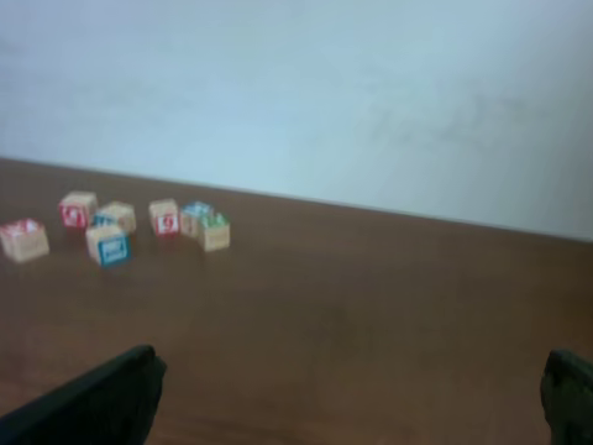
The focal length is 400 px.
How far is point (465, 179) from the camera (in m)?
0.61
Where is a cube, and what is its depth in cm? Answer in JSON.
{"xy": [22, 234], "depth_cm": 41.3}
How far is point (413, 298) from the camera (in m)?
0.45
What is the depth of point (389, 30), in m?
0.53
